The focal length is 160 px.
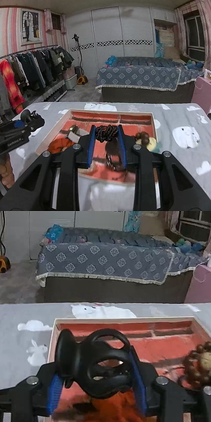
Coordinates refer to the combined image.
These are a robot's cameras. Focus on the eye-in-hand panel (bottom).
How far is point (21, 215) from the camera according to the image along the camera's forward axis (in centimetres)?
239.1

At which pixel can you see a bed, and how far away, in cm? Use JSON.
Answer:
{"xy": [109, 260], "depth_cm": 136.8}

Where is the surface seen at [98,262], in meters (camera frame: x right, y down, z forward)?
(-0.060, -0.469, 1.348)

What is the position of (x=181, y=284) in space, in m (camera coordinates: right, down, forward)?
(0.893, -0.360, 1.733)

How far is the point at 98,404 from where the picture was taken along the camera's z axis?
6.38 inches

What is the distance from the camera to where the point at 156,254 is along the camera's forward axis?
144.5 centimetres

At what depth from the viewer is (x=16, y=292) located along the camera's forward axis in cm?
190.9

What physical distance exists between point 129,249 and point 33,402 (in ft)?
4.829

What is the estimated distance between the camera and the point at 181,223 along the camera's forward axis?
111.65 inches

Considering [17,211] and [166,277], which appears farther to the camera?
[17,211]

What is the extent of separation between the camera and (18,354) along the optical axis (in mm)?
261

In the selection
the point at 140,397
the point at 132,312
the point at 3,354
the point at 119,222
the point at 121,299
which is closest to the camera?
the point at 140,397

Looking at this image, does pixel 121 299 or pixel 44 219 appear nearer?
pixel 121 299

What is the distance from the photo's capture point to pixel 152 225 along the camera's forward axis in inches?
121.89

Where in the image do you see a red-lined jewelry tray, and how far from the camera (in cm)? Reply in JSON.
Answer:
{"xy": [199, 330], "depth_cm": 34.7}

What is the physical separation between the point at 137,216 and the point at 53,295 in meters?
2.759

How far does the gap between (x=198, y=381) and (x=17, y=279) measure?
256.9 cm

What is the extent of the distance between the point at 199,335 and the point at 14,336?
0.414 metres

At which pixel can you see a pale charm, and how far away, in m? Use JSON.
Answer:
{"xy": [208, 367], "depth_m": 0.244}

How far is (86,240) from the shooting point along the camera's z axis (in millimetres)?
2268
